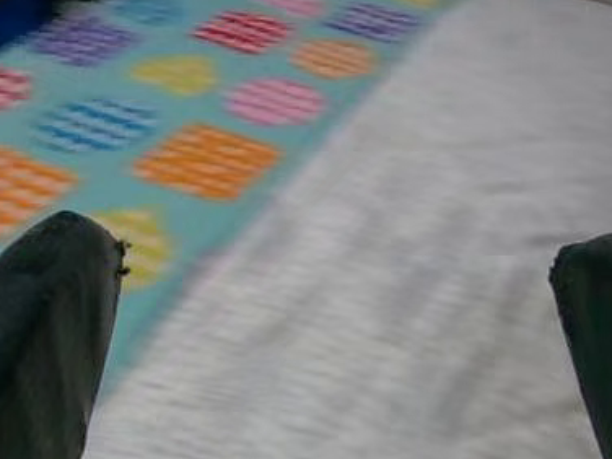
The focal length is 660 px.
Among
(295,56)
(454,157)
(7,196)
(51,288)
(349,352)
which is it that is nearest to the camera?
(51,288)

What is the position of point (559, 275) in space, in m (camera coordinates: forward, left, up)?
(0.106, -0.040, -0.007)

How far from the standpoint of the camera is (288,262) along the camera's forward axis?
635 mm

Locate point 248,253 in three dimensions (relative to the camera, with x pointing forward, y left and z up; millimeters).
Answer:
(642, 56, -23)

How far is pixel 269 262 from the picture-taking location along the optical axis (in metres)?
0.63

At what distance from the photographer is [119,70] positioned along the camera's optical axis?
0.92 meters

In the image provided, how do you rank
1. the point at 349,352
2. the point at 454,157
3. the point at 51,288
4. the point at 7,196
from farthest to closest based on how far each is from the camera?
the point at 454,157 → the point at 7,196 → the point at 349,352 → the point at 51,288

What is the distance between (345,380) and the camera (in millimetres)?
532

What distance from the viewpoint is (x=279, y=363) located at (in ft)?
1.77

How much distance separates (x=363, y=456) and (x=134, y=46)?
726mm

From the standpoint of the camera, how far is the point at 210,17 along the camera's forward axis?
1.08 meters

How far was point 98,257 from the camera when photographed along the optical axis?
89 millimetres

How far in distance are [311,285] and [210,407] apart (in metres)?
0.16

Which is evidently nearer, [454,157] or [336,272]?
[336,272]

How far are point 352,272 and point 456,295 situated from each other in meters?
0.10

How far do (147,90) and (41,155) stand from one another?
7.61 inches

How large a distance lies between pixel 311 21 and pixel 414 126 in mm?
339

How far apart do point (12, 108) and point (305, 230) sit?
1.391 ft

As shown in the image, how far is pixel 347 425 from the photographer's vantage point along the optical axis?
49.8 cm

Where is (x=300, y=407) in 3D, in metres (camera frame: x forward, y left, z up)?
(0.508, 0.005, -0.137)

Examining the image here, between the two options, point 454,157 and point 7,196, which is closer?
point 7,196

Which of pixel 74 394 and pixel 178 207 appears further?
pixel 178 207

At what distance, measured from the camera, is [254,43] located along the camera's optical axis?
3.332 feet
